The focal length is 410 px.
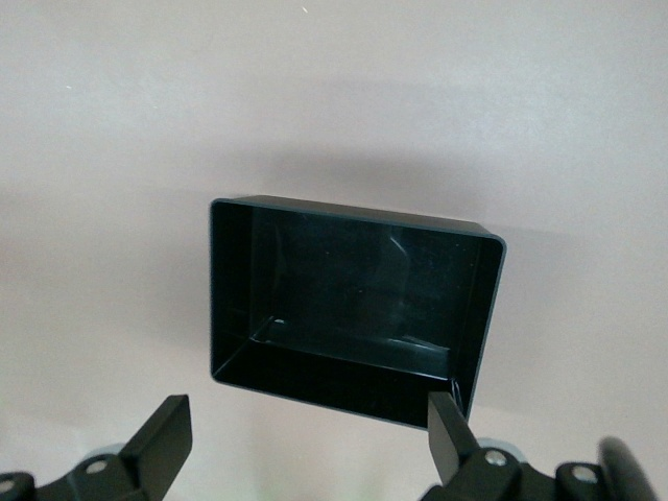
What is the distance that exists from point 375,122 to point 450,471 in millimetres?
436

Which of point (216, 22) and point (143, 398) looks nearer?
point (216, 22)

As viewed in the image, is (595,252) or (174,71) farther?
(174,71)

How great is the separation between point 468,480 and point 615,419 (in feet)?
1.828

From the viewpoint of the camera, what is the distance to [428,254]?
1.682 ft

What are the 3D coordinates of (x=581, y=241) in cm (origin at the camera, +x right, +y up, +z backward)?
(28.9, 1.2, -47.2)

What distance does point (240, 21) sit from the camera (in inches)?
19.65

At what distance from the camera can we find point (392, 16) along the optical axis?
1.502 ft

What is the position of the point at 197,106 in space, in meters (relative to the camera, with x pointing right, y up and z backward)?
(-0.187, 0.195, -0.540)

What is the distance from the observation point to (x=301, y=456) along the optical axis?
0.648 m

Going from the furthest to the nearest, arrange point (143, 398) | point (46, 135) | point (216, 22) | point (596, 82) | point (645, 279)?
point (143, 398) → point (46, 135) → point (216, 22) → point (645, 279) → point (596, 82)

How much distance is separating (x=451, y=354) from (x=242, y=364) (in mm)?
280

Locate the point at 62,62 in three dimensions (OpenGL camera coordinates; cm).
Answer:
(-39.0, 27.0, -56.9)

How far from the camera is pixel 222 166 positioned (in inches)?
21.83

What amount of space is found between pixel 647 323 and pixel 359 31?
0.486 metres

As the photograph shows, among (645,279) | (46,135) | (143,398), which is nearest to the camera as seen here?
(645,279)

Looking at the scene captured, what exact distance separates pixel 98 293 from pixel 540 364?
67.6 cm

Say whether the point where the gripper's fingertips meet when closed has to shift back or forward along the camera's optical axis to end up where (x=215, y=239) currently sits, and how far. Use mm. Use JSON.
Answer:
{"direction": "forward", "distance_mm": 305}

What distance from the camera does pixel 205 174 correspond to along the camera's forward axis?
1.849 feet

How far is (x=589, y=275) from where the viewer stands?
47.9 centimetres

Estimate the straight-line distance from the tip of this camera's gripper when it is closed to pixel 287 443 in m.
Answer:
0.547

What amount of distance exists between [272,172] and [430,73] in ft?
0.757

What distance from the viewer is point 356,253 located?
1.758ft

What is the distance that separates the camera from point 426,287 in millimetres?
526

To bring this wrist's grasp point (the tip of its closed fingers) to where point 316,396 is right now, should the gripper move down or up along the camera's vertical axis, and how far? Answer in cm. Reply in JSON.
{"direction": "down", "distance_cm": 11.6}

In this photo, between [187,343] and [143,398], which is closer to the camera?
[187,343]

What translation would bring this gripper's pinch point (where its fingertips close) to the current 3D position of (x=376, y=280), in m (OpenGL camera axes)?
(0.064, 0.022, -0.376)
